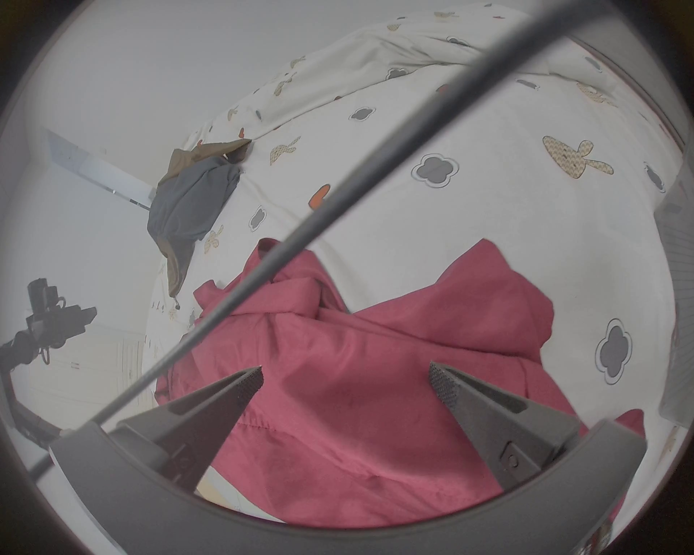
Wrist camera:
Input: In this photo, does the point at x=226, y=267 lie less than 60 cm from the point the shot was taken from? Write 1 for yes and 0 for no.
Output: 1
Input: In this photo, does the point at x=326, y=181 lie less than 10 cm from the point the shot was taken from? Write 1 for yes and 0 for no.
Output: 0
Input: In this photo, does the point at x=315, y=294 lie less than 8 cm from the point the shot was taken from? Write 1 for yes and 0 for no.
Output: 0
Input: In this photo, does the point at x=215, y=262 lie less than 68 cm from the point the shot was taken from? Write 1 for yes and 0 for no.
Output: 1
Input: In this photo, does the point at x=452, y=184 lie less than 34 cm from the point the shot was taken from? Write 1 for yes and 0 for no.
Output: 1
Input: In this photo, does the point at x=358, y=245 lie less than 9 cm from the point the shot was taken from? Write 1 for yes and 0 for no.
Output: 0
